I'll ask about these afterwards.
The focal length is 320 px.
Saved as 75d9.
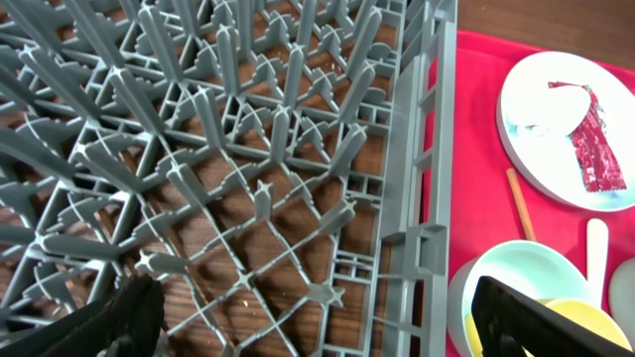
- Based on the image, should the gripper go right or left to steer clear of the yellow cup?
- Left.
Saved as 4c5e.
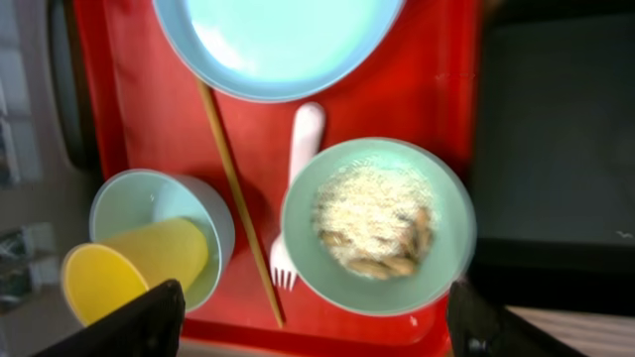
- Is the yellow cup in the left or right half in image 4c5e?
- Left.
